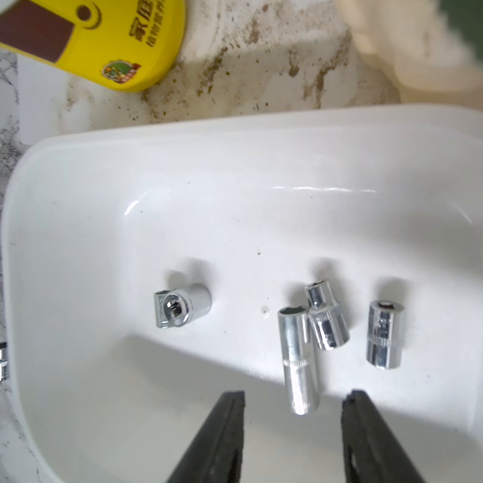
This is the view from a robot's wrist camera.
Which side should I shove the white storage box @ (10, 232) from, right or left, so it slides out of the frame across the more distant side edge?
left
If you covered the half of the photo that does show the part of the white storage box @ (10, 232), which half would stay visible, left or right?
right
Does the yellow bottle @ (58, 17) come before or after the image centre in a left-to-right scan?
before
